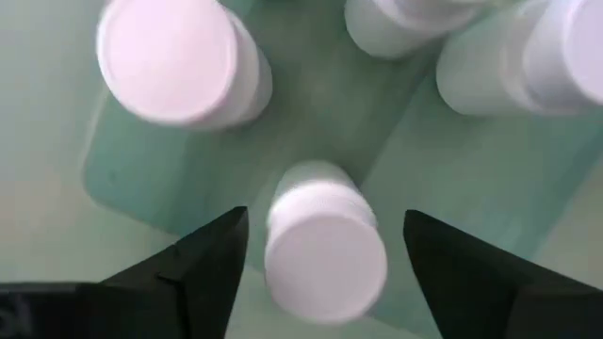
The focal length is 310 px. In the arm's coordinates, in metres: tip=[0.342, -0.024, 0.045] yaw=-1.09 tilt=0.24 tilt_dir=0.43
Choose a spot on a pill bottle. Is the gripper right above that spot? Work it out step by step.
Pill bottle: at (322, 247)
Going straight down, the gripper lands at: (331, 225)
Gap right in the picture ≈ -0.004 m
Gap up in the picture ≈ 0.000 m
Picture right, in the arm's axes = (cos(yaw), sin(yaw)) = (cos(-1.09), sin(-1.09)) = (0.462, -0.887)
Picture up, in the arm's axes = (-sin(yaw), cos(yaw)) = (0.887, 0.462)
Move = gap right × picture right + gap up × picture up = -0.004 × (0.462, -0.887) + 0.000 × (0.887, 0.462) = (-0.002, 0.004) m
Goal = tip + move = (0.342, -0.024) + (-0.002, 0.004) = (0.340, -0.020) m
Length of the move = √((-0.002)² + 0.004²) = 0.004 m
Lined up (within 0.02 m)? 0.004 < 0.02, so yes
